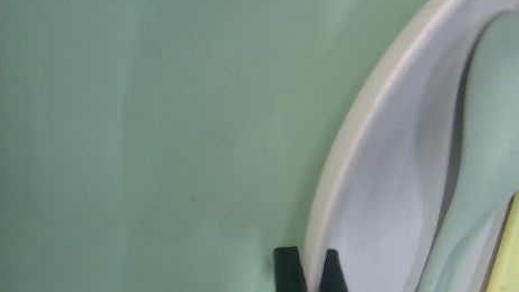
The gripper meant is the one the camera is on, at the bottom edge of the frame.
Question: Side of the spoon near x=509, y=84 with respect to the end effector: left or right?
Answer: right

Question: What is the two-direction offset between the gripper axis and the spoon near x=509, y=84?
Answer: 64 millimeters to the right, 58 millimeters up

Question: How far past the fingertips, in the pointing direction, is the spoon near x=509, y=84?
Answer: about 19 millimeters

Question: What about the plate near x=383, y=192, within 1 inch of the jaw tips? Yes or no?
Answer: no

